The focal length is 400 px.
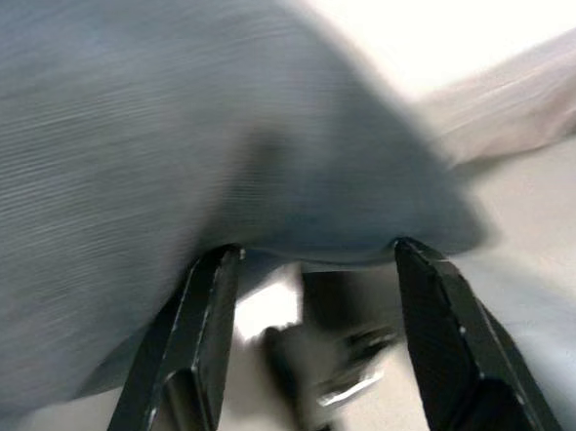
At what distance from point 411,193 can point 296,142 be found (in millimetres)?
37

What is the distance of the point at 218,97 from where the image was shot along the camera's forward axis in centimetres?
7.3

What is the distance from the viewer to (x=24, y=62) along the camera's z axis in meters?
0.064

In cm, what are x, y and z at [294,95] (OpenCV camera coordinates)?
(0.1, -2.5, 8.2)

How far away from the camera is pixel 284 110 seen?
8.0 cm

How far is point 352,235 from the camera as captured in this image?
106 mm

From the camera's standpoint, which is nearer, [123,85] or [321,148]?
[123,85]

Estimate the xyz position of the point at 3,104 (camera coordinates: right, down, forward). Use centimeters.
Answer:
(-4.5, -1.8, 6.2)

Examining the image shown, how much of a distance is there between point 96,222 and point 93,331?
0.076 feet

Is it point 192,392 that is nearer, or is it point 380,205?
point 192,392

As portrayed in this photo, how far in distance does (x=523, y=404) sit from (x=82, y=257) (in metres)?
0.077

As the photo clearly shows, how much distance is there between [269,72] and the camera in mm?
79

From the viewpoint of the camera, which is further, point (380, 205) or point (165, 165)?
point (380, 205)

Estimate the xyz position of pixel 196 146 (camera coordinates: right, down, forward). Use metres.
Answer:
(-0.016, -0.012, 0.071)

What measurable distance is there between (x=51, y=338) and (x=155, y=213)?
0.101 feet

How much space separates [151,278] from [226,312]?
0.060ft

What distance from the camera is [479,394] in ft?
0.222

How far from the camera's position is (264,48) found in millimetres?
80

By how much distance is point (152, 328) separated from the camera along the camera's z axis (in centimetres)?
7.2

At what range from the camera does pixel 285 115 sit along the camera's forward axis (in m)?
0.081
